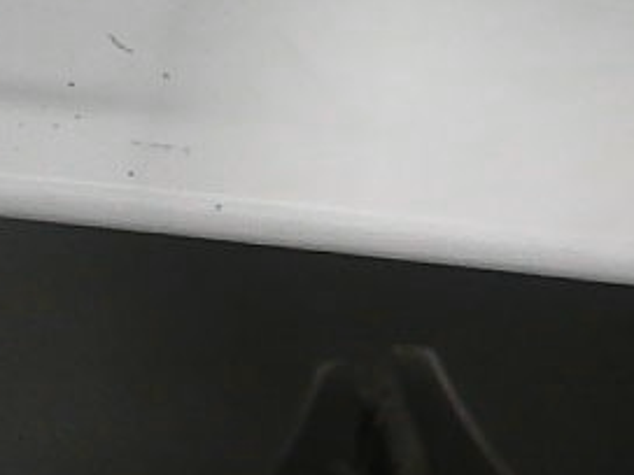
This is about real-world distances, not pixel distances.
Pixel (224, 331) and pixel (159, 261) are 9.8 cm apart.
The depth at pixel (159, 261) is 103.4 cm.
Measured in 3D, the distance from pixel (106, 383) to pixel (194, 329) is 9.3 cm.
